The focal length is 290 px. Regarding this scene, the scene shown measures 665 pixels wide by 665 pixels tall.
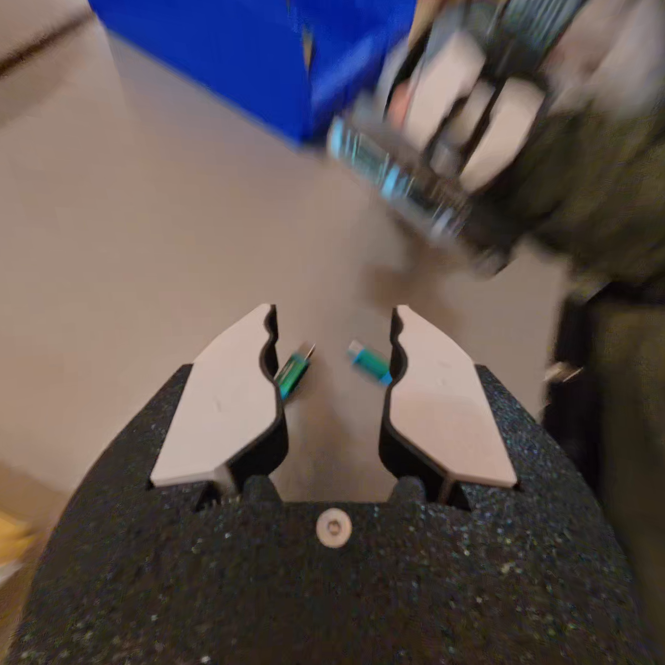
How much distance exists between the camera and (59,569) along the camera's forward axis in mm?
48

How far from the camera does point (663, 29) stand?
1.436ft

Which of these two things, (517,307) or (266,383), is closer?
(266,383)

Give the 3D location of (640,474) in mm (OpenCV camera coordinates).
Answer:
(214, 98, 196)

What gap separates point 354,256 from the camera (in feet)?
0.870

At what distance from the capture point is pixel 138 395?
0.201 m

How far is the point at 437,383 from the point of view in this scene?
0.273 ft

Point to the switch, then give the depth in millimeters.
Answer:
(393, 174), 114 millimeters

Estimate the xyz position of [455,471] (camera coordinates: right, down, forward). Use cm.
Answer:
(2.7, 3.0, 6.2)

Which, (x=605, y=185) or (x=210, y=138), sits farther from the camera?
(x=210, y=138)

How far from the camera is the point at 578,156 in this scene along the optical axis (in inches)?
9.41

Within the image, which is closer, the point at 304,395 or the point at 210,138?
the point at 304,395

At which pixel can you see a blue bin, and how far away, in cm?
(234, 55), 25.0 cm

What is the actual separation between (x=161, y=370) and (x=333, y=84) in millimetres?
286

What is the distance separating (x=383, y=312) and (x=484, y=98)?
0.548 feet

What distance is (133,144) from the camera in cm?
27.4

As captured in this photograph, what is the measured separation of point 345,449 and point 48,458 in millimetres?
188

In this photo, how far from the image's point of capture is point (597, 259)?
0.965 ft

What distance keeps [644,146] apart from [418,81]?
0.217 m
